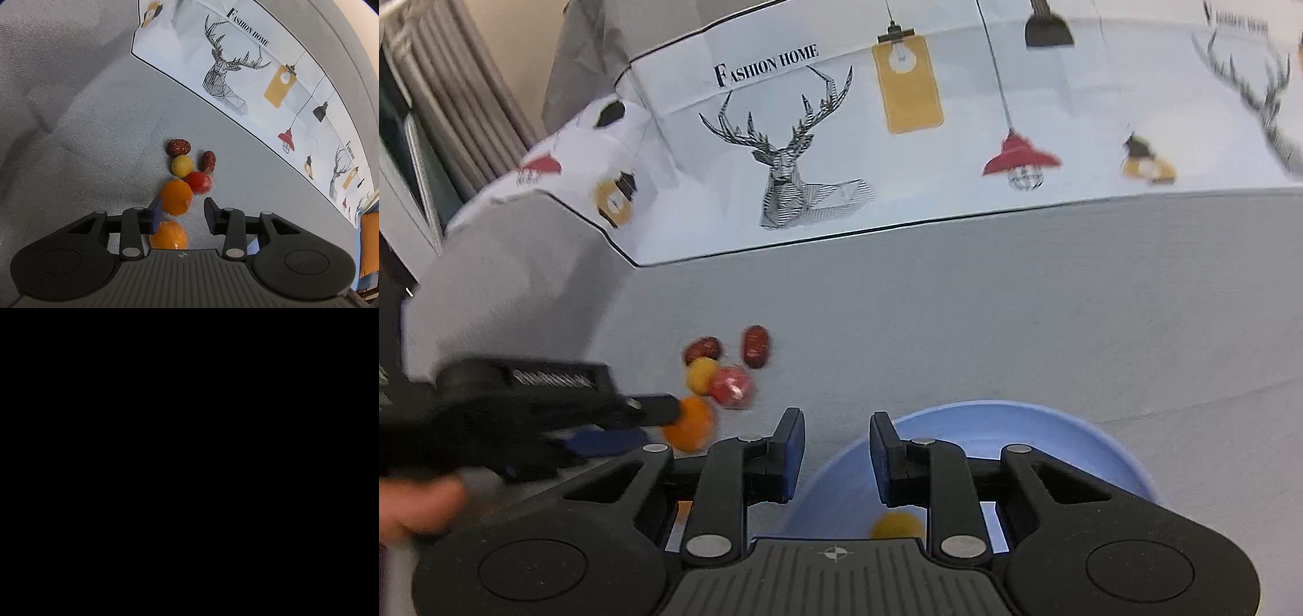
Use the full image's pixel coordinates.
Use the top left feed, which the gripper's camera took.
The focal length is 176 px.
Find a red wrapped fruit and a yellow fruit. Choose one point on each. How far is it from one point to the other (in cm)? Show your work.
Red wrapped fruit: pixel (199, 181), depth ≈ 21.0 cm
Yellow fruit: pixel (181, 166), depth ≈ 21.2 cm
Difference in the image plane ≈ 2.8 cm
Depth difference = 21.2 − 21.0 = 0.2 cm
Total distance = √(difference in the image plane² + depth difference²) = √(2.8² + 0.2²) = 2.8 cm
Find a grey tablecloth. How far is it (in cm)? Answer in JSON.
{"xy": [94, 118], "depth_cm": 19.7}
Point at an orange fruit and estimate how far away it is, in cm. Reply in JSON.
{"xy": [176, 197], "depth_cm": 18.3}
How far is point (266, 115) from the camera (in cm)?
39.7
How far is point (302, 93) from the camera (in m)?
0.383
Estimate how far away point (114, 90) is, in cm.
22.5
